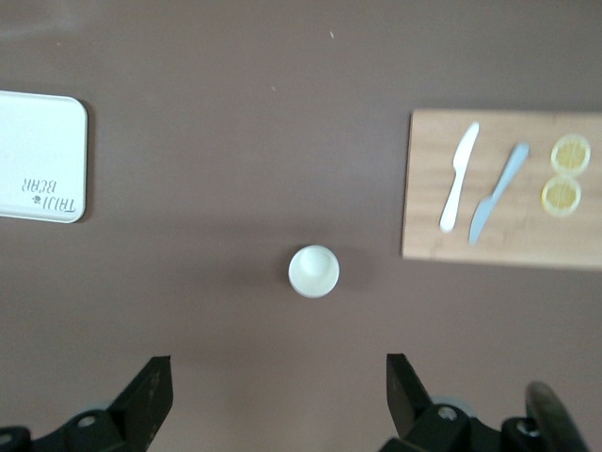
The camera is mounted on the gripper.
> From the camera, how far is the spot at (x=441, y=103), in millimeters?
About 590 mm.
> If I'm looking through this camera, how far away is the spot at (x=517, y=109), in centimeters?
About 58.3 cm.
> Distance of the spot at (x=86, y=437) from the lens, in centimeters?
About 9.7 cm.
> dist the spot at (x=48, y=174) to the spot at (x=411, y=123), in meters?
About 0.637 m.
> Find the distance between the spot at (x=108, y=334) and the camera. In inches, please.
About 26.6 in.
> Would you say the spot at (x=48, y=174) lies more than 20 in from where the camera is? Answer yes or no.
Yes.
